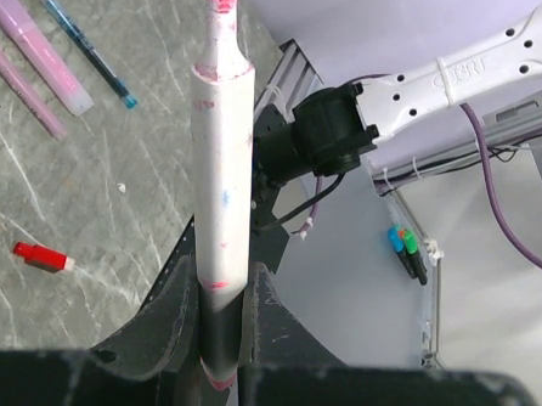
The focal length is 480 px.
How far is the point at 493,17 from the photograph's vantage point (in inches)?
27.32

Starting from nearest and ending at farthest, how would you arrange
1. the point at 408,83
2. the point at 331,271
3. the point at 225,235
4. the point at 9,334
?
the point at 225,235 < the point at 9,334 < the point at 408,83 < the point at 331,271

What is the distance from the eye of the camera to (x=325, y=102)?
1.619ft

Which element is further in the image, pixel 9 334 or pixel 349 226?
pixel 349 226

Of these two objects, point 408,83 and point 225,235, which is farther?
point 408,83

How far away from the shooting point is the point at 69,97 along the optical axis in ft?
1.239

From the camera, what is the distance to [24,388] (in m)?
0.031

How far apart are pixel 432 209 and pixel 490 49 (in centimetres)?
61.1

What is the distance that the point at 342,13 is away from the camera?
740 mm

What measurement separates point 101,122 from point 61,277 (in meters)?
0.146

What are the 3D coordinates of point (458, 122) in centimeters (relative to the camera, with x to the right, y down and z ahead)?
(31.2, -13.4, 80.7)

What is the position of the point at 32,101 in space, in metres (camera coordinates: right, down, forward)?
(-0.182, -0.077, 0.354)

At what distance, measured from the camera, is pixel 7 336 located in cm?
29.4

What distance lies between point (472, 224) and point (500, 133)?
0.313m

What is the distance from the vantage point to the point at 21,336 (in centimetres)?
30.0

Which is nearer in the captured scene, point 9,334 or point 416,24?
point 9,334

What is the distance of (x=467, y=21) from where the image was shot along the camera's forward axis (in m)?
0.705

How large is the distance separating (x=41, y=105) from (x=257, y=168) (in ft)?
0.845

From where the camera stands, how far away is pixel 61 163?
14.39 inches

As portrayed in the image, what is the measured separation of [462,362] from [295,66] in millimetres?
1016

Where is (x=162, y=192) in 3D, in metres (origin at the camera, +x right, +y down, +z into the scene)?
(-0.102, -0.010, 0.443)

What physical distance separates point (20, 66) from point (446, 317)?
3.823 ft

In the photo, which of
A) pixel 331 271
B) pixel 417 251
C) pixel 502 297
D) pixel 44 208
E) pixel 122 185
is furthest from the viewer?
pixel 502 297
